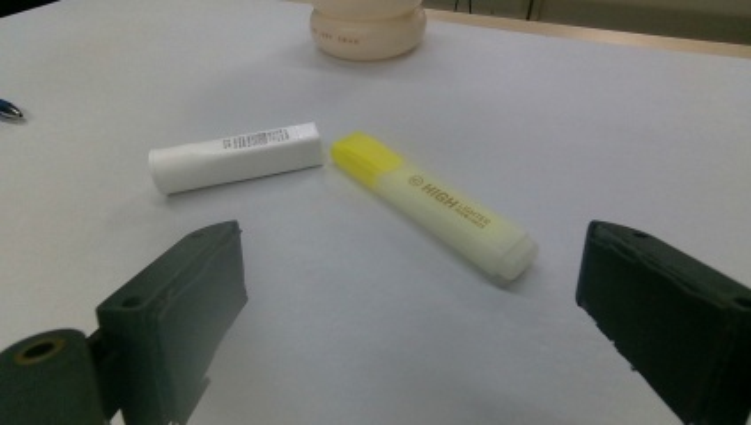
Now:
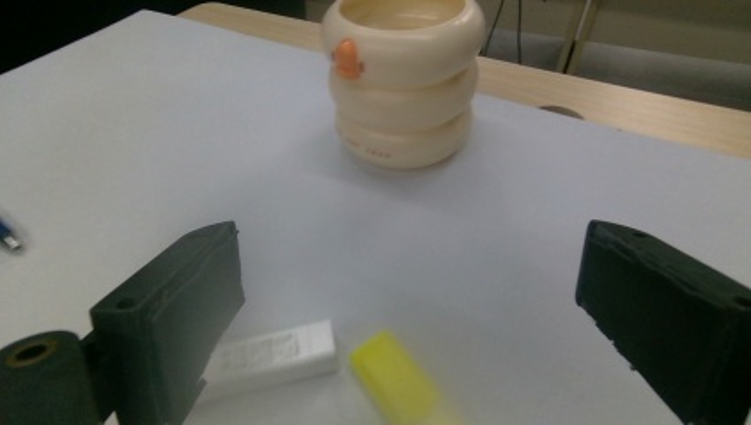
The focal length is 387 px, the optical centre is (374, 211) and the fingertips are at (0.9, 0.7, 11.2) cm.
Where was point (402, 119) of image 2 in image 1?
[368, 5]
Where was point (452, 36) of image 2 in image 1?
out of view
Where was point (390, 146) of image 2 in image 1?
[358, 34]
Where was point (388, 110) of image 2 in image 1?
out of view
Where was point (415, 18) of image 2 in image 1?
out of view
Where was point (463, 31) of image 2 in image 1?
out of view
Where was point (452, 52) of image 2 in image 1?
out of view
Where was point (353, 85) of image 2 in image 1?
out of view
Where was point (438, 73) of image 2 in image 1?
out of view
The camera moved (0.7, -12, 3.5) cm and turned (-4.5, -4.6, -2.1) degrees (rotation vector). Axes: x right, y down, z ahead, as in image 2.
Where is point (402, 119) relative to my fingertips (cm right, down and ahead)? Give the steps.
In image 1: (368, 5)
Lens distortion: small
With the camera's turn undone = (368, 5) rotated by (4.5, 4.6, 2.1) degrees = (408, -36)
Parallax in y = -36 - 119 = -155 px
Pixels from centre = -36 - 211 = -247 px
Depth = (focal length · move down - pixels from centre · move ahead) / parallax = (387 · (-12) - (-247) · 3.5) / (-155) = (-4644 - (-864.5)) / (-155) = -3779.5 / (-155) = 24.4 cm
Right of the camera = (x - centre x) · depth / focal length = (402 - 374) · 24.4 / 387 = 1.8 cm
Down from the camera = (y - centre y) · depth / focal length = (119 - 211) · 24.4 / 387 = -5.8 cm
Offset = (right, down, depth) - fingertips = (1.8, -5.8, 24.4) - (0.9, 0.7, 11.2) = (0.9, -6.5, 13.2) cm
Is that point where the fingertips would close? no
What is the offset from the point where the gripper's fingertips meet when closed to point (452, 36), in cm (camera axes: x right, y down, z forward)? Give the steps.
In image 1: out of view, so can't triangulate
Depth by eye ≈ 21.5 cm
Right of the camera = (x - centre x) · depth / focal length = (452 - 374) · 21.5 / 387 = 4.3 cm
Down from the camera = (y - centre y) · depth / focal length = (36 - 211) · 21.5 / 387 = -9.7 cm
Offset = (right, down, depth) - fingertips = (4.3, -9.7, 21.5) - (0.9, 0.7, 11.2) = (3.4, -10.4, 10.3) cm
Is that point where the fingertips would close? no
